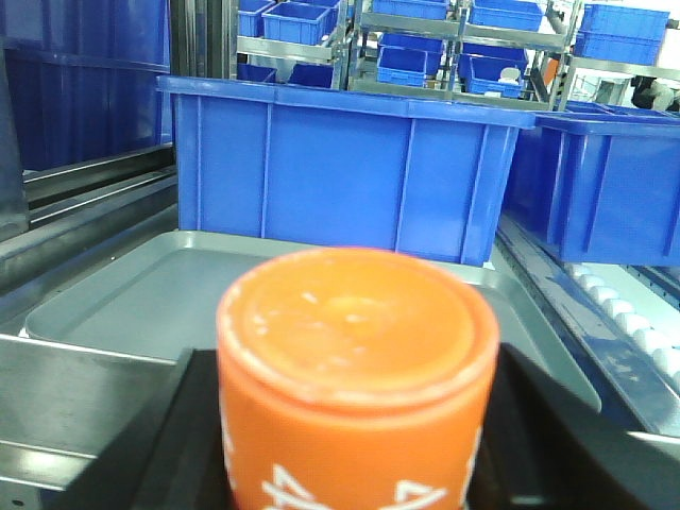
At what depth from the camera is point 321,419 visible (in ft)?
0.23

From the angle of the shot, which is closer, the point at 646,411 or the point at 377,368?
the point at 377,368

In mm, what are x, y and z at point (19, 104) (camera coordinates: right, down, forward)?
(-451, -188, 747)

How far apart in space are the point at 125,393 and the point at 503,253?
43.9 cm

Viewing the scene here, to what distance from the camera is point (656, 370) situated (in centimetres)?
35.6

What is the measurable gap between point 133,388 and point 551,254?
1.851 ft

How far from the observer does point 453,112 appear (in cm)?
48.4

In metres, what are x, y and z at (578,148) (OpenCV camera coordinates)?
(0.290, -0.109, 0.641)

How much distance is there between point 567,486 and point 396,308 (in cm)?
4.4

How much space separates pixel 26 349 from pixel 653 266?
701mm

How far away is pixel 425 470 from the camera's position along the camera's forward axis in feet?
0.24

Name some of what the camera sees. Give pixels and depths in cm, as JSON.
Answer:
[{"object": "blue bin", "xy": [340, 170], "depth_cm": 51.4}, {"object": "orange cylindrical capacitor", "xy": [359, 340], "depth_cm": 8.1}]

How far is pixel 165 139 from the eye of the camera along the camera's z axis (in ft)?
3.26

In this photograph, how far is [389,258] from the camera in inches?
4.01

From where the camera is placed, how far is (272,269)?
0.10 m

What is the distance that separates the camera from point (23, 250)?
42.2 cm

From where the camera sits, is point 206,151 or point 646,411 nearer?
point 646,411

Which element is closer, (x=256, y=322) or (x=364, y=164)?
(x=256, y=322)
